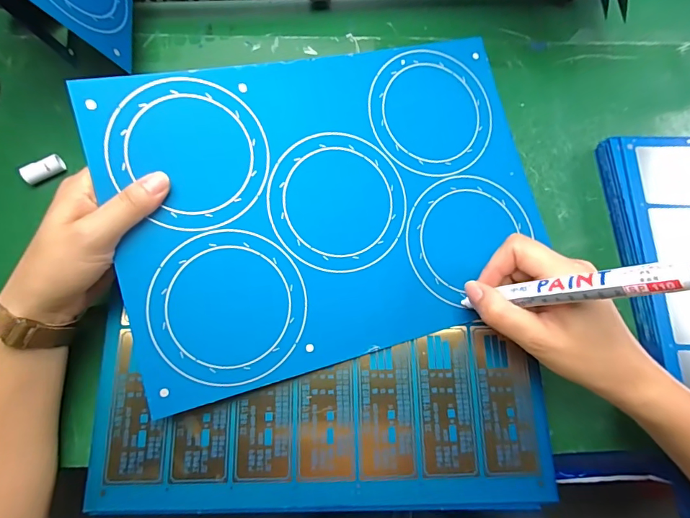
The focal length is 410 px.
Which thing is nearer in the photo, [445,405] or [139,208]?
[139,208]

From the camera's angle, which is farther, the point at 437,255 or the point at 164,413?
the point at 437,255

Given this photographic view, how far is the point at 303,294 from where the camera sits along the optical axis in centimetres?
28.1

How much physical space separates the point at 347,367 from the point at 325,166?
14.4cm

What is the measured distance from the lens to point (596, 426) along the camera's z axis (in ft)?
1.03

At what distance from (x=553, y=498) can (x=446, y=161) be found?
24.1cm

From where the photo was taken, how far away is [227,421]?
0.28 meters

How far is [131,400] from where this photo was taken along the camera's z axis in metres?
0.28

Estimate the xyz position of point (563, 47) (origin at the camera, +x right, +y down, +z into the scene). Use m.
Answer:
(0.212, -0.206, 0.398)

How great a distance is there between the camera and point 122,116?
25.4cm

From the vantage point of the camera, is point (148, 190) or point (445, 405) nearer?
point (148, 190)

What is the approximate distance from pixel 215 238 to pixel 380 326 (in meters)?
0.13

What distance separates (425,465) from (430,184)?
19.6 centimetres

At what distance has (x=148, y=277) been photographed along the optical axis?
25.6 centimetres

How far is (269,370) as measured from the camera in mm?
270

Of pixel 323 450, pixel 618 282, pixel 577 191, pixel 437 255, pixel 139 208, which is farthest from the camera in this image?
pixel 577 191

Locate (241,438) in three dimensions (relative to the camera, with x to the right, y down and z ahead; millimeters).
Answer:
(-69, 119, 272)

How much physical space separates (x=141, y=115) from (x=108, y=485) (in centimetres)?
23.9

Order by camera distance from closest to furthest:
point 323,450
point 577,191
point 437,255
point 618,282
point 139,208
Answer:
1. point 618,282
2. point 139,208
3. point 323,450
4. point 437,255
5. point 577,191

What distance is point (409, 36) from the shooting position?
1.288ft

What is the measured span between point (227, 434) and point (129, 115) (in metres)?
0.22

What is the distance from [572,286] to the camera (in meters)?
0.23

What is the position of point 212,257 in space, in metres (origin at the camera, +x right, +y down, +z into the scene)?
(-0.088, -0.001, 0.268)
